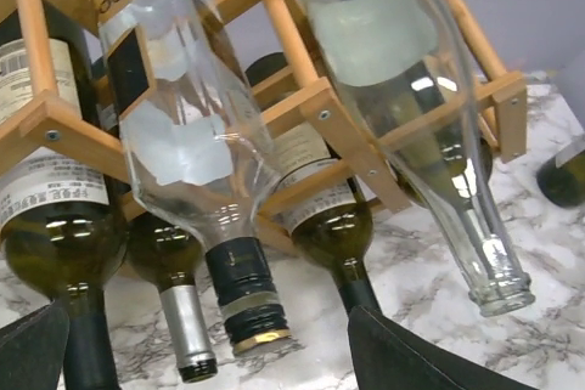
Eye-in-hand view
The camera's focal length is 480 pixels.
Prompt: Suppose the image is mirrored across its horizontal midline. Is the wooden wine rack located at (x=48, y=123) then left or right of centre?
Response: left

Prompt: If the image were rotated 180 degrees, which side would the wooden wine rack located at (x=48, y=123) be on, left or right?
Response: right

